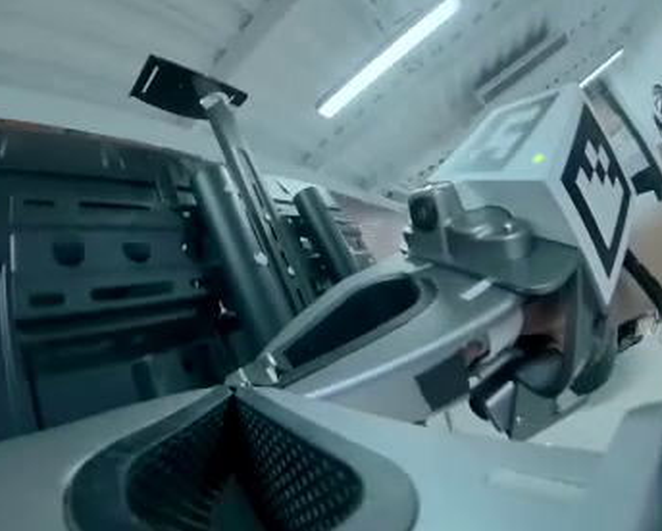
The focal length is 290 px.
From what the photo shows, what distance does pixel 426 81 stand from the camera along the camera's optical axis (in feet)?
8.692

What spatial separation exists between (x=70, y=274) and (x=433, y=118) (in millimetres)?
4152

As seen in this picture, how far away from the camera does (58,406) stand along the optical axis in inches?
6.05

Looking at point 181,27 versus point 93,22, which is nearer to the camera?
point 93,22

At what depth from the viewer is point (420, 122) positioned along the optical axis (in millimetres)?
3490

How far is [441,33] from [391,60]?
1.117 meters

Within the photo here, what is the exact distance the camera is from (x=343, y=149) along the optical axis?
9.800 ft

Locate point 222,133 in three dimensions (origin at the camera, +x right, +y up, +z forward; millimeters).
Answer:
(-166, 219, 425)

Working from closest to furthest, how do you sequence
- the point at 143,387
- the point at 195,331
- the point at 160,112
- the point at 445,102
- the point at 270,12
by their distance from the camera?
1. the point at 143,387
2. the point at 195,331
3. the point at 270,12
4. the point at 160,112
5. the point at 445,102

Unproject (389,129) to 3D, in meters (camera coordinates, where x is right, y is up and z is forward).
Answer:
(0.733, 1.525, 3.295)

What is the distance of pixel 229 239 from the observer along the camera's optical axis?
10.93 inches

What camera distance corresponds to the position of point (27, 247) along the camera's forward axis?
0.139 m

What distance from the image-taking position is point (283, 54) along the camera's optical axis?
1.662 m

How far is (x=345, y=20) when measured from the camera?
1.638 meters

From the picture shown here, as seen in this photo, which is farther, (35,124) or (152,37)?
(152,37)

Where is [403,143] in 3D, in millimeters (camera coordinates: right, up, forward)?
(998, 1559, 3794)

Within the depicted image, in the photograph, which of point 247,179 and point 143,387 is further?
point 247,179

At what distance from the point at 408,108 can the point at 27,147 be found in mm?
3468

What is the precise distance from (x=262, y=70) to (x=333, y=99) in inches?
20.32

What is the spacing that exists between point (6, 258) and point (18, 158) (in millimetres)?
153

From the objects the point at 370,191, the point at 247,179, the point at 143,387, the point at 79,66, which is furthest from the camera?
the point at 370,191

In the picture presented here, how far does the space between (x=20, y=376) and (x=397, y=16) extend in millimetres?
2597

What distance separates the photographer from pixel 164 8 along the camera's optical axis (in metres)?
0.961
